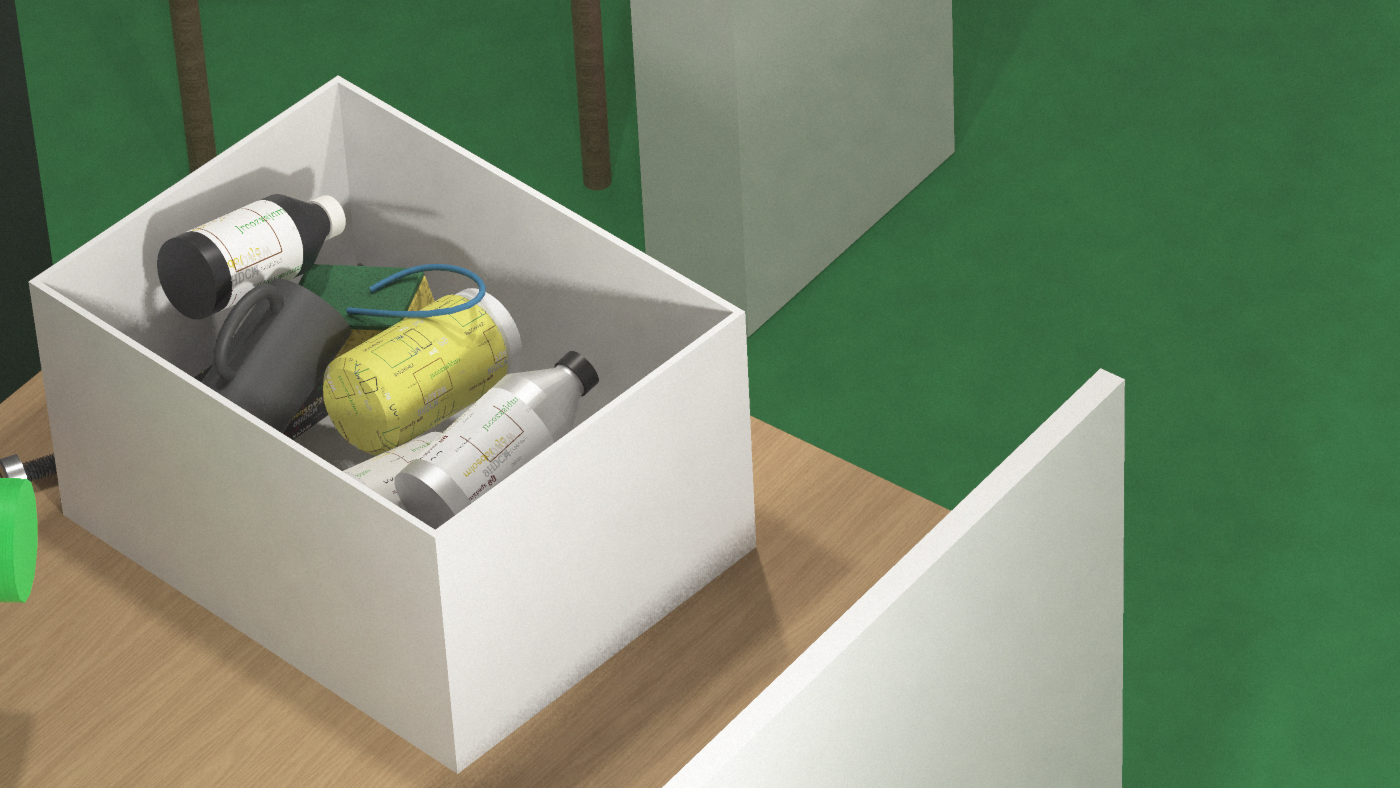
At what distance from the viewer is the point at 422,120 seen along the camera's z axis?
19.931ft

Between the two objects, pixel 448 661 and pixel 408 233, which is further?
pixel 408 233

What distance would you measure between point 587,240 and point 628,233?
1.629 metres

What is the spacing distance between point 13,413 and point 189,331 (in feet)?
0.548

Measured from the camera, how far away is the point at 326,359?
4.309 metres

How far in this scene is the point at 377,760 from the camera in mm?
4222

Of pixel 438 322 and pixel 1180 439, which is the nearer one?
pixel 438 322

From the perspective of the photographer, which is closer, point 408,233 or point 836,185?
point 408,233

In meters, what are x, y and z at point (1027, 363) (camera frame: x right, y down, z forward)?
(0.306, -0.029, 5.767)

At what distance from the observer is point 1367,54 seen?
19.987ft

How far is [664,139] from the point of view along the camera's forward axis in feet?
18.752

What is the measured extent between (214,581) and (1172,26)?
6.753 feet

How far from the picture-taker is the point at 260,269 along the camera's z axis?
14.164 ft

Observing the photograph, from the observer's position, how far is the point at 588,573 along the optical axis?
422.0 cm

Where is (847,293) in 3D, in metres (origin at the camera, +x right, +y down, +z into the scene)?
(0.140, -0.095, 5.853)

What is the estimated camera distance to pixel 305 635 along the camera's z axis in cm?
425.9

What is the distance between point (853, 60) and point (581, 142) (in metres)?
0.328
